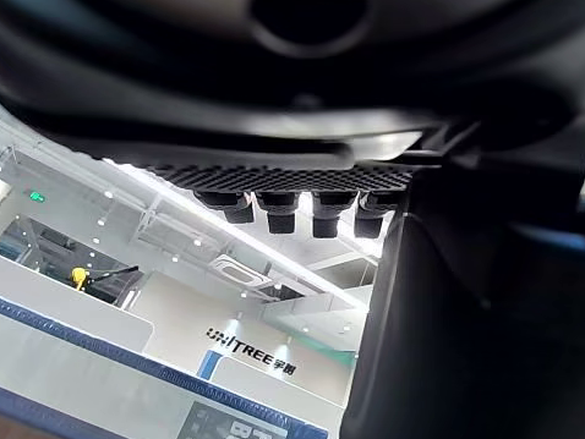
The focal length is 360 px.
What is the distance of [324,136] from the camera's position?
54 millimetres

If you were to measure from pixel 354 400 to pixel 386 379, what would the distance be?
19 mm

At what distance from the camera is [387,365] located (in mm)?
59

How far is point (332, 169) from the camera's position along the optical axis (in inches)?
2.63

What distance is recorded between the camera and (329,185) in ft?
0.28

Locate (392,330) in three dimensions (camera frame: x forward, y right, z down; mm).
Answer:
(59, 17, 19)

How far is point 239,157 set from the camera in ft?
0.20

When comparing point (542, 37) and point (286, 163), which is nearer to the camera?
point (542, 37)

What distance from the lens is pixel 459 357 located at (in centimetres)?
4.9

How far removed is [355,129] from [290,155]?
0.46 inches

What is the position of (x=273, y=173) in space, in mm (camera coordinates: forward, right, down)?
(78, -4, -9)

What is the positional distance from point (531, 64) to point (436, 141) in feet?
0.05

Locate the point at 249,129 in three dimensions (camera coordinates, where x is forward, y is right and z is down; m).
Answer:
(0.054, -0.006, -0.013)

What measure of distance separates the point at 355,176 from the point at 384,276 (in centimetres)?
2.1

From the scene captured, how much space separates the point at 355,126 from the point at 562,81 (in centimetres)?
2.5

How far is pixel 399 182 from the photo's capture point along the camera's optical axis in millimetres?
76

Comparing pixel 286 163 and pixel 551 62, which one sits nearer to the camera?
pixel 551 62

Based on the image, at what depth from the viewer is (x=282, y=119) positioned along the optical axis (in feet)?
0.17

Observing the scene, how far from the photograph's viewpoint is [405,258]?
0.194 ft
